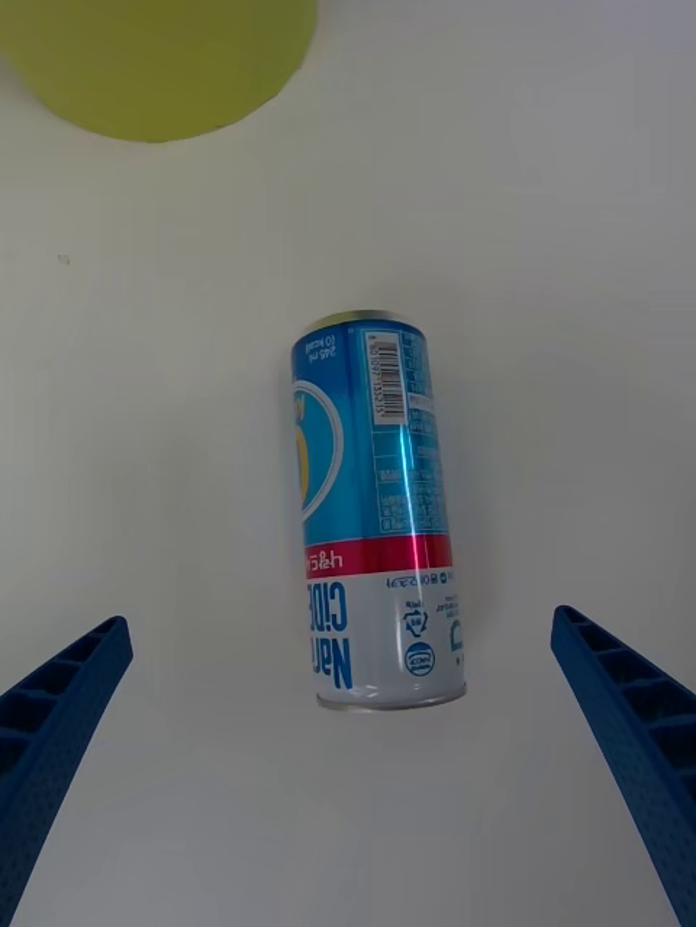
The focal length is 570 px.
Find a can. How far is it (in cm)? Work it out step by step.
Location: (383, 603)
Edge pixels: (356, 311), (392, 709)
Size in the image = √((392 - 356)² + (709 - 311)²) = 400 px
Real size ≈ 13.2 cm
Distance = focal length × real size / size in the image = 570 × 13.2 / 400 = 18.8 cm
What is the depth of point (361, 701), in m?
0.177
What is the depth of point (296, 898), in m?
0.203
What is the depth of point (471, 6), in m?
0.282
